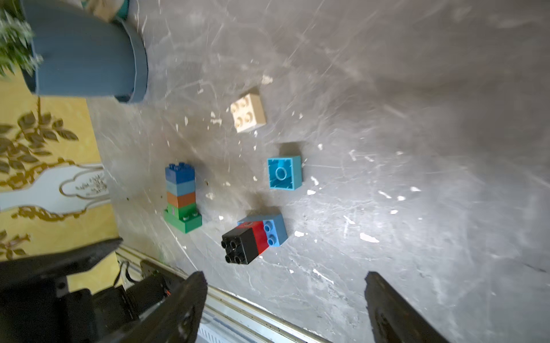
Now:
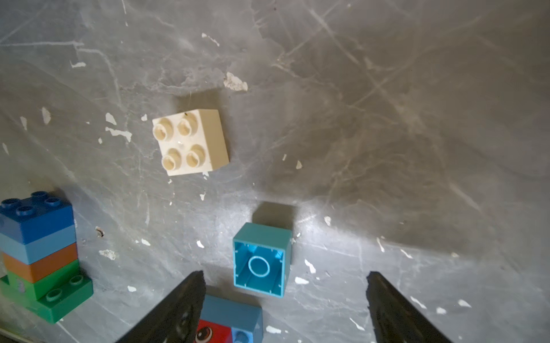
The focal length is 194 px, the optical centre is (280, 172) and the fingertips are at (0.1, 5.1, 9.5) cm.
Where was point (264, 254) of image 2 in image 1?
[283, 165]
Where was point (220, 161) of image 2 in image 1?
[260, 119]
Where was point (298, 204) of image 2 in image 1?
[303, 140]
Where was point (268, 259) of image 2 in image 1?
[285, 168]
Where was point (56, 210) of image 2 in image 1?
[188, 169]
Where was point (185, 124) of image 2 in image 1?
[243, 102]
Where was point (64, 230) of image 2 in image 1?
[191, 181]
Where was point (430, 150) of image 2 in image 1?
[368, 88]
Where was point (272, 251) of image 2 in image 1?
[286, 161]
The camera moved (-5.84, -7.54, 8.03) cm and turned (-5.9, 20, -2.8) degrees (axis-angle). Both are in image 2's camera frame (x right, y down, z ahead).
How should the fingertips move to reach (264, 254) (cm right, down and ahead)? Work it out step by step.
Match in image 1: (283, 165)
Lens distortion: small
Corrected for the turn = (283, 165) rotated by (5.9, -20, 2.8) degrees = (213, 142)
Parallax in y = 142 - 254 = -112 px
Pixels from centre = 142 - 172 = -30 px
Depth = (focal length * move down - pixels from centre * move ahead) / parallax = (194 * (-7.54) - (-30) * 8.03) / (-112) = (-1462.76 - (-240.9)) / (-112) = -1221.86 / (-112) = 10.9 cm
Right of the camera: about -0.9 cm
Down from the camera: about 4.3 cm
Offset = (right, down, depth) - fingertips = (-0.9, 4.3, 10.9) - (0.1, 5.1, 9.5) = (-1.0, -0.8, 1.4) cm
Between the fingers? no
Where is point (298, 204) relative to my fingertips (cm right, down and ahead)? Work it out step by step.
Match in image 1: (303, 140)
Lens distortion: small
Corrected for the turn = (303, 140) rotated by (5.9, -20, 2.8) degrees = (236, 118)
Parallax in y = 118 - 204 = -86 px
Pixels from centre = 118 - 172 = -54 px
Depth = (focal length * move down - pixels from centre * move ahead) / parallax = (194 * (-7.54) - (-54) * 8.03) / (-86) = (-1462.76 - (-433.62)) / (-86) = -1029.14 / (-86) = 12.0 cm
Right of the camera = (x - centre x) * depth / focal length = (298 - 280) * 12.0 / 194 = 1.1 cm
Down from the camera = (y - centre y) * depth / focal length = (204 - 172) * 12.0 / 194 = 2.0 cm
Offset = (right, down, depth) - fingertips = (1.1, 2.0, 12.0) - (0.1, 5.1, 9.5) = (1.0, -3.1, 2.5) cm
Between the fingers? no
